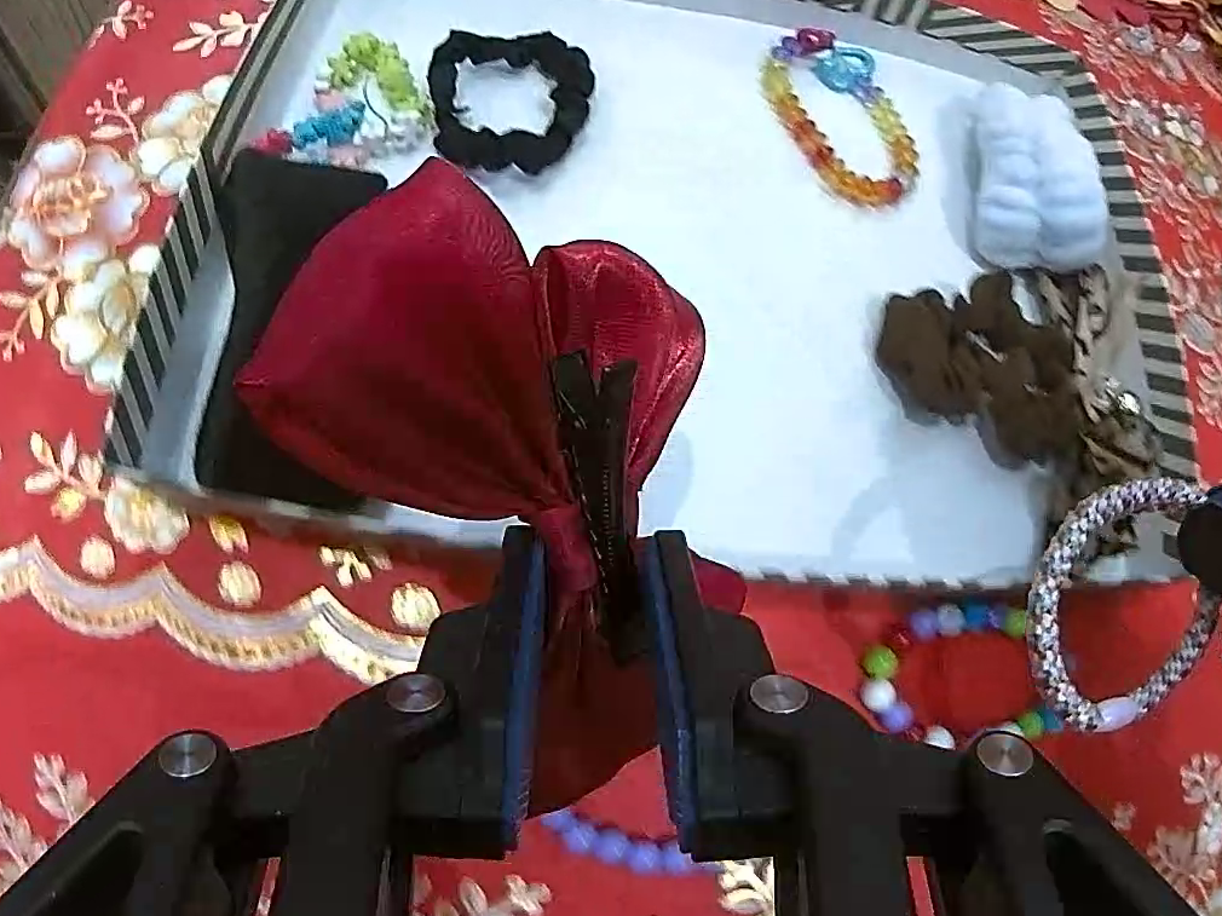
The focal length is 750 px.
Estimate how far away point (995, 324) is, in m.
0.21
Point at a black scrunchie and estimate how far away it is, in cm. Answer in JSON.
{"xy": [561, 63], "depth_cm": 24.9}
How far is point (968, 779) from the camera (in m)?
0.06
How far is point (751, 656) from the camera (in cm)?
8.7
